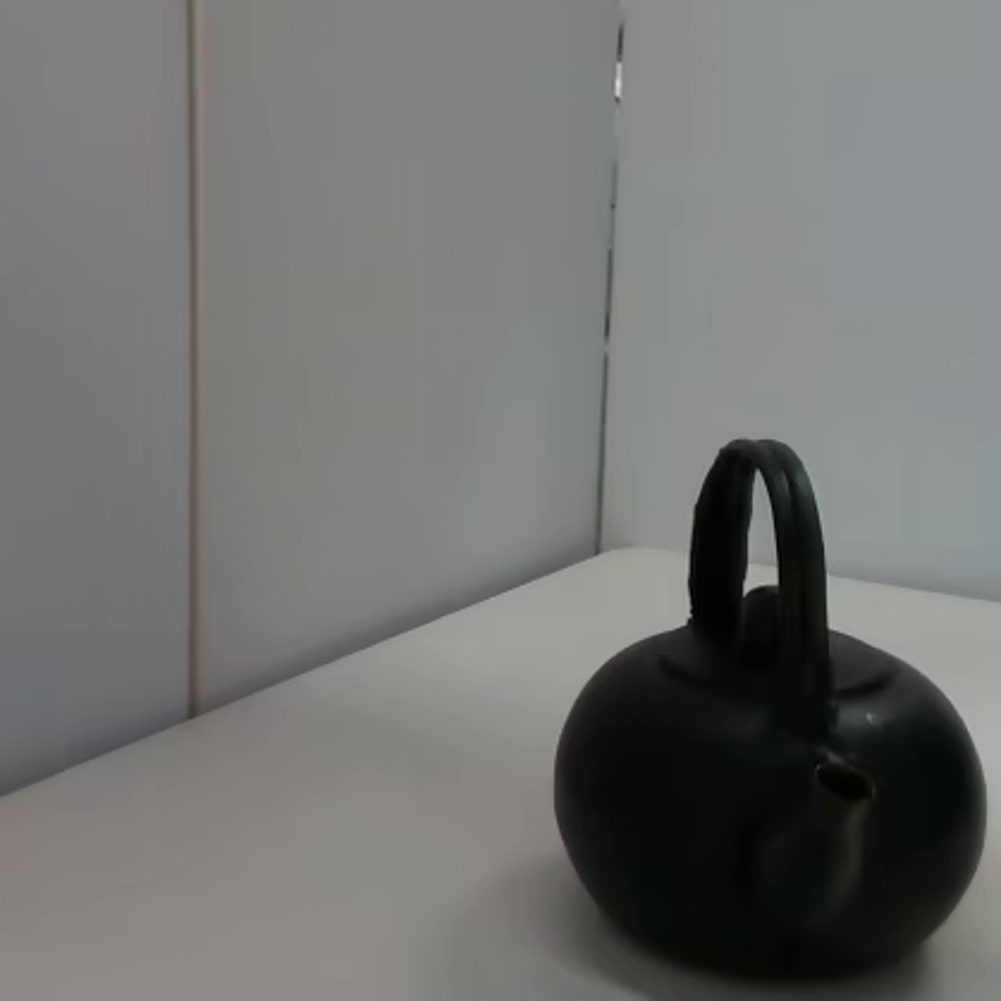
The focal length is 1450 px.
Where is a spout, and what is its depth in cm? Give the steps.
Pixel: (806, 870)
Opposite edges: (783, 821), (856, 880)
Apparent size = sqrt((856 - 783)^2 + (880 - 821)^2) = 94 px
Real size ≈ 2.6 cm
Depth = focal length * real size / apparent size = 1450 * 2.6 / 94 = 40.1 cm
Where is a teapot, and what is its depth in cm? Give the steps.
Pixel: (770, 787)
Opposite edges: (570, 854), (888, 655)
Apparent size = sqrt((888 - 570)^2 + (854 - 655)^2) = 375 px
Real size ≈ 11.7 cm
Depth = focal length * real size / apparent size = 1450 * 11.7 / 375 = 45.2 cm
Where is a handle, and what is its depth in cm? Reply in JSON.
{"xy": [791, 641], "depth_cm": 42.9}
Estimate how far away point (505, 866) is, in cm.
51.3
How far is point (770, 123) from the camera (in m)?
0.915
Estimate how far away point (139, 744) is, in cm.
62.3
